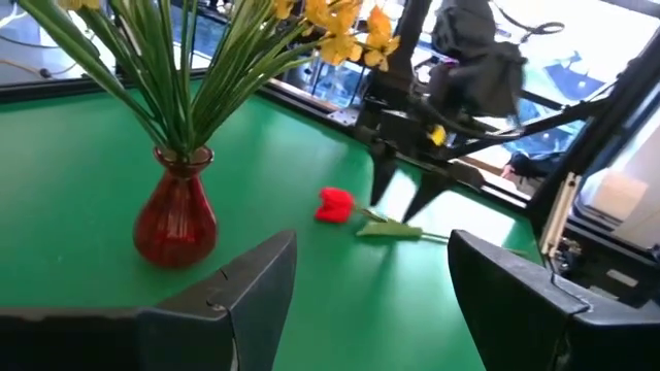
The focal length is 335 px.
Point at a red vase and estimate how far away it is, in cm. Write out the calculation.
Position in the image: (177, 215)
Edges: (141, 211), (210, 206)
Span in the image = √((210 − 141)² + (211 − 206)²) = 69 px
True span ≈ 5.5 cm
Depth = focal length × true span / span in the image = 335 × 5.5 / 69 = 26.7 cm
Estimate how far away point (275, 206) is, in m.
0.426
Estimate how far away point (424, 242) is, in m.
0.477
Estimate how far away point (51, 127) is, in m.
0.403
